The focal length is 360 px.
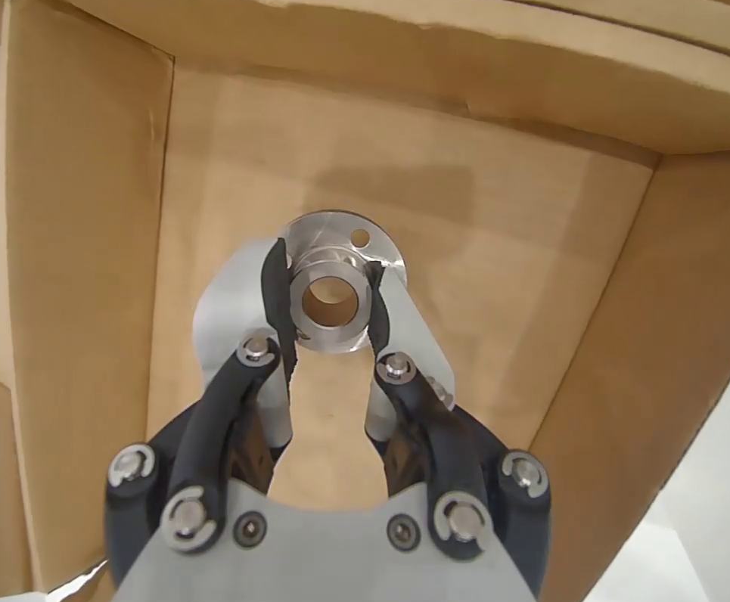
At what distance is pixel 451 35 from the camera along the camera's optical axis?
81mm

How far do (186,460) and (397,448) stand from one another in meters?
0.045

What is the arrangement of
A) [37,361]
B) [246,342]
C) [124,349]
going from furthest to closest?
[124,349], [37,361], [246,342]

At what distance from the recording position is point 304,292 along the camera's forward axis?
123 millimetres

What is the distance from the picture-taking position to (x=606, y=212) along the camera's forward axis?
142mm

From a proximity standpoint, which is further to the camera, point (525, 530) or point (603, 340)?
point (603, 340)

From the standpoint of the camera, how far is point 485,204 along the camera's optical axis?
147 millimetres

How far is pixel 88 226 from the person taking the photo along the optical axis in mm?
141

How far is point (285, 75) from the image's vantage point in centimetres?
14.0

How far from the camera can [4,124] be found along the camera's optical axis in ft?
0.337

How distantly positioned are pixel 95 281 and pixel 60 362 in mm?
41

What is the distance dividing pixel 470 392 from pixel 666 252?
92 millimetres

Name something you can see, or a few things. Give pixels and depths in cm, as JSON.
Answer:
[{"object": "metal flanged bushing", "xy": [339, 238], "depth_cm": 12.6}]

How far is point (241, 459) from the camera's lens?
75 millimetres

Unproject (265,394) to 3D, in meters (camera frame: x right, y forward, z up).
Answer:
(-0.023, 0.085, -0.022)

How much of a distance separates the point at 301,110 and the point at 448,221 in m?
0.077

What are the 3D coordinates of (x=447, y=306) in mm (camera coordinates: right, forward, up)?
(36, 163, -2)

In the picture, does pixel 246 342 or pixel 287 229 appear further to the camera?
pixel 287 229
